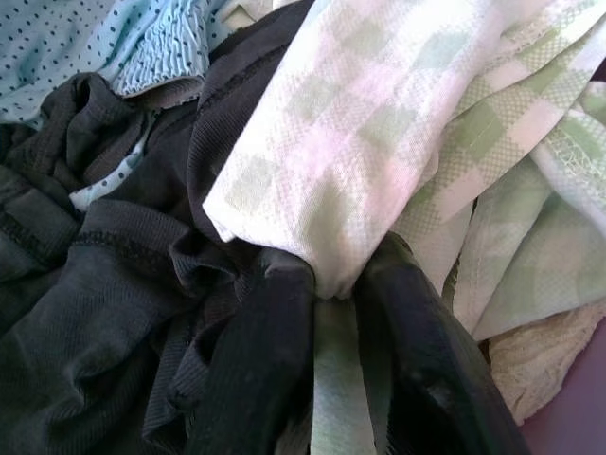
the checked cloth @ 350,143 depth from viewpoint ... 8.2 cm
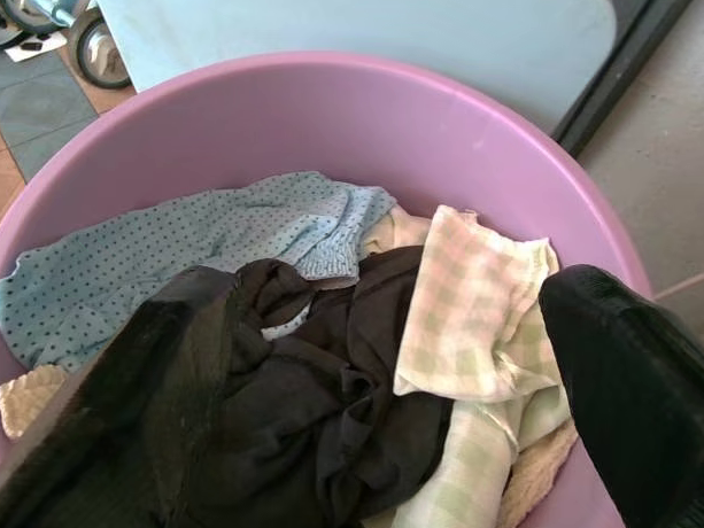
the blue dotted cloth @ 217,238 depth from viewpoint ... 32.2 cm
